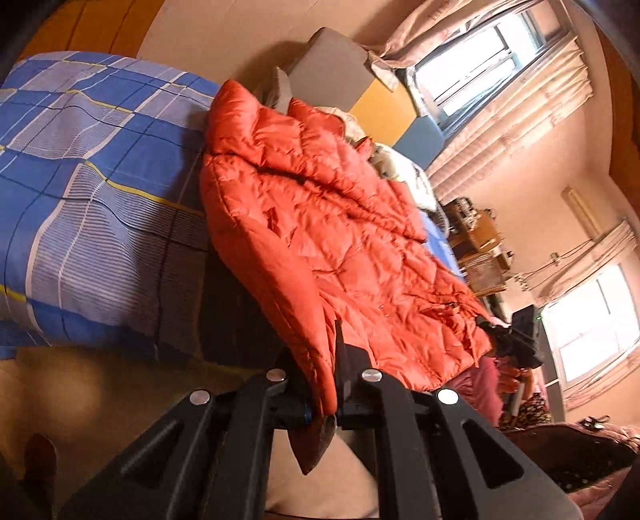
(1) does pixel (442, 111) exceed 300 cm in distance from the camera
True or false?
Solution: false
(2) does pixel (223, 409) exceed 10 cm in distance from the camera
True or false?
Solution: false
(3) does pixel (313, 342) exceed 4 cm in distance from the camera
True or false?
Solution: true
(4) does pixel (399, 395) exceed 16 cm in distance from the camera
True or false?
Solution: false
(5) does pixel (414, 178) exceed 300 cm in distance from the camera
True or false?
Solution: false
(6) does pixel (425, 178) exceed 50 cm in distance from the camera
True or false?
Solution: true
